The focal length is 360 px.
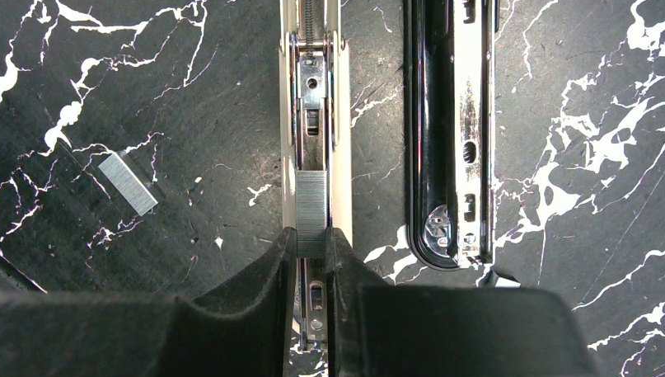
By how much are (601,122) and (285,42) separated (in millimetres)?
153

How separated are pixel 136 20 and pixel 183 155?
0.07 meters

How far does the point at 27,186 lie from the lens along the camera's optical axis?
185 millimetres

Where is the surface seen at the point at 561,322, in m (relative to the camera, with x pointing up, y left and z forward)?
(-0.012, -0.021, 0.032)

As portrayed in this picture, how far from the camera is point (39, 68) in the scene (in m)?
0.17

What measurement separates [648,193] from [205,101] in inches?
8.85

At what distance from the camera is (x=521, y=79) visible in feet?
0.55

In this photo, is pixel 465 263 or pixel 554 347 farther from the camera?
pixel 465 263

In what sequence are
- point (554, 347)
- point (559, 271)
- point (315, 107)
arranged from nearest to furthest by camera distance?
point (554, 347) → point (315, 107) → point (559, 271)

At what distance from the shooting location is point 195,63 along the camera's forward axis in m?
0.17

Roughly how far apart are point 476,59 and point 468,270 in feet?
0.35

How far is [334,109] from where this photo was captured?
14.6 centimetres

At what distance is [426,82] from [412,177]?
4.4 cm

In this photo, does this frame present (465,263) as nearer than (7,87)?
Yes

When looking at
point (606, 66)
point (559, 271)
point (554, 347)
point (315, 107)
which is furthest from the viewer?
point (559, 271)

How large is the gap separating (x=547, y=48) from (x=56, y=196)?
0.26m

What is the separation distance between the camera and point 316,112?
14.6cm

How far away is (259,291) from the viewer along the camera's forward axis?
0.08m

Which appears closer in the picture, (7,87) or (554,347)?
(554,347)

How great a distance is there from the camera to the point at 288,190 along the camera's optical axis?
16.5 cm

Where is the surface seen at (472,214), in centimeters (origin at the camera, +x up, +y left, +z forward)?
(-1.1, -5.9, 15.1)

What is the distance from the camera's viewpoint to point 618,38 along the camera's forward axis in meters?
0.16

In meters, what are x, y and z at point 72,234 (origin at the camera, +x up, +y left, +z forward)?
(-0.025, 0.141, 0.190)
